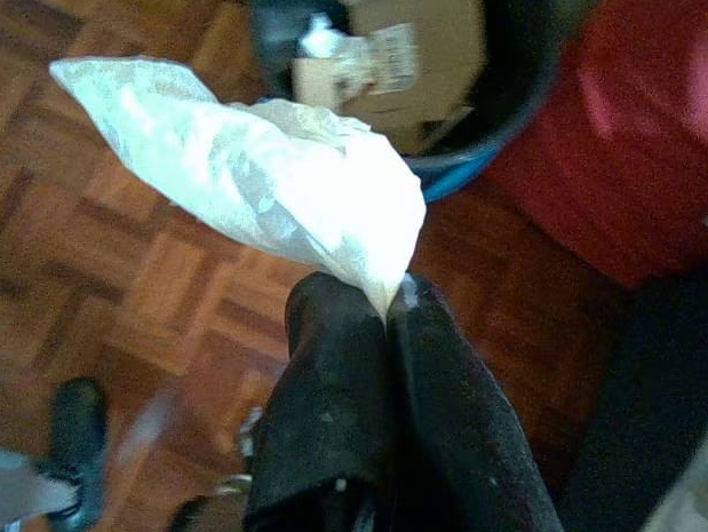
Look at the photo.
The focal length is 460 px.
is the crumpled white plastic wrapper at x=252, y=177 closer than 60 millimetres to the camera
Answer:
no
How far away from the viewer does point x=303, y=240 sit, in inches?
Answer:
Around 3.1 inches.
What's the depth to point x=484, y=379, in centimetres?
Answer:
Maybe 6.4 centimetres.
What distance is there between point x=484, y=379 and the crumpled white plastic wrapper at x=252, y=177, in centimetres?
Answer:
They're about 4.9 centimetres apart.
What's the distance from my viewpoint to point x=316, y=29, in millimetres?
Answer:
558 millimetres, roughly.
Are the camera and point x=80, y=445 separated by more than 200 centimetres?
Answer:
no
